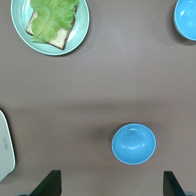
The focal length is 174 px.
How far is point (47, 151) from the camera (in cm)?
56.6
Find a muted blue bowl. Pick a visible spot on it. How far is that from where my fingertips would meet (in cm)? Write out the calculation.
Where the fingertips would meet: at (113, 174), depth: about 16.4 cm
Muted blue bowl: at (134, 143), depth: about 57.1 cm
Ahead = object depth - fingertip depth = 57.1 - 16.4 = 40.7 cm
Right of the fingertips: about 4.3 cm
Down from the fingertips: about 5.3 cm
Total distance = sqrt(ahead^2 + right^2 + down^2) = sqrt(40.7^2 + 4.3^2 + 5.3^2) = 41.3 cm
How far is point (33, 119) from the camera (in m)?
0.537
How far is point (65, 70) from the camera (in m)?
0.509
